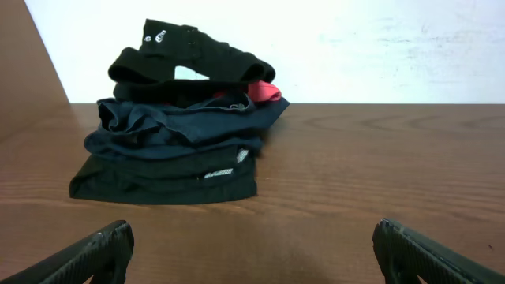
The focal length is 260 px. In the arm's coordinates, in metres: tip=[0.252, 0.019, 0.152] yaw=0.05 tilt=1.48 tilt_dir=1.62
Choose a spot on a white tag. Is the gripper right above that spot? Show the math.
White tag: pixel (185, 74)
Where the gripper would land: below the image
Error right in the image ≈ -0.095 m
Error up in the image ≈ 0.282 m
Image right, in the arm's axes = (cos(yaw), sin(yaw)) = (cos(0.05), sin(0.05)) = (0.999, 0.050)
Image up, in the arm's axes = (-sin(yaw), cos(yaw)) = (-0.050, 0.999)
Move = error right × image right + error up × image up = -0.095 × (0.999, 0.050) + 0.282 × (-0.050, 0.999) = (-0.109, 0.277) m
Target = tip + move = (0.252, 0.019) + (-0.109, 0.277) = (0.143, 0.296) m
Distance to move = √((-0.109)² + 0.277²) = 0.298 m
Lined up (within 0.02 m)? 0.298 ≥ 0.02, so no
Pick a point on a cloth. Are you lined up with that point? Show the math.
Cloth: pixel (177, 47)
Where the gripper would land: below the image
Error right in the image ≈ -0.123 m
Error up in the image ≈ 0.364 m
Image right, in the arm's axes = (cos(yaw), sin(yaw)) = (cos(0.05), sin(0.05)) = (0.999, 0.050)
Image up, in the arm's axes = (-sin(yaw), cos(yaw)) = (-0.050, 0.999)
Move = error right × image right + error up × image up = -0.123 × (0.999, 0.050) + 0.364 × (-0.050, 0.999) = (-0.141, 0.357) m
Target = tip + move = (0.252, 0.019) + (-0.141, 0.357) = (0.111, 0.376) m
Distance to move = √((-0.141)² + 0.357²) = 0.384 m
Lined up (within 0.02 m)? 0.384 ≥ 0.02, so no
